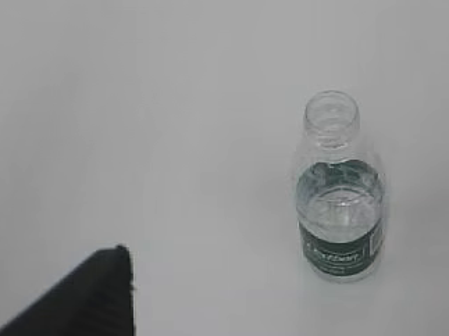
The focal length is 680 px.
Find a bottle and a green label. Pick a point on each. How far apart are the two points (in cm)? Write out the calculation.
Bottle: at (337, 175), depth ≈ 39.6 cm
Green label: at (345, 258), depth ≈ 44.3 cm
Difference across the image ≈ 5.8 cm
Depth difference = 44.3 - 39.6 = 4.7 cm
Total distance = √(difference across the image² + depth difference²) = √(5.8² + 4.7²) = 7.5 cm
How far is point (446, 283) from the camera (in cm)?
48.4
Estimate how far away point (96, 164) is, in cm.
56.2
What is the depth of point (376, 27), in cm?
62.5
